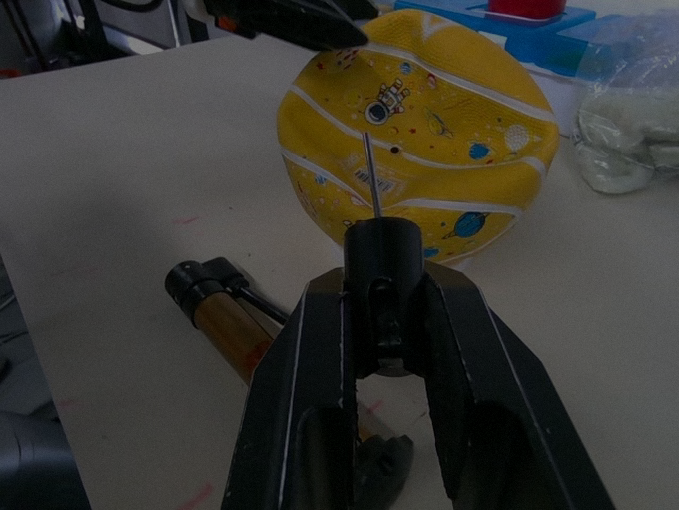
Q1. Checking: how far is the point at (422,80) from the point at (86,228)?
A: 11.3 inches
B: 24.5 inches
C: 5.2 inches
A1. A: 11.3 inches

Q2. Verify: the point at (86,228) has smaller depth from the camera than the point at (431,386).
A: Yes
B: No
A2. B: No

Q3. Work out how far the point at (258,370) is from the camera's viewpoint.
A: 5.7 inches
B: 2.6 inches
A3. B: 2.6 inches

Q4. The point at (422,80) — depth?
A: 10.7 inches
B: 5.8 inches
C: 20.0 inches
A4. A: 10.7 inches

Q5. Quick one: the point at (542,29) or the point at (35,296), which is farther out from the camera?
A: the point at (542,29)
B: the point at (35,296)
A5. A: the point at (542,29)

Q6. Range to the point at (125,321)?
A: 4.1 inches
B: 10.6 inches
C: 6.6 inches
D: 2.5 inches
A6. B: 10.6 inches

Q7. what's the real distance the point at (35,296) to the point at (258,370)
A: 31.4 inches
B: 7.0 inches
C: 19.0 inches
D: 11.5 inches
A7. D: 11.5 inches

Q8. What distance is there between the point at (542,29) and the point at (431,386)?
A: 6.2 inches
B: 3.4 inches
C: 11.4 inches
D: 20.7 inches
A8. D: 20.7 inches

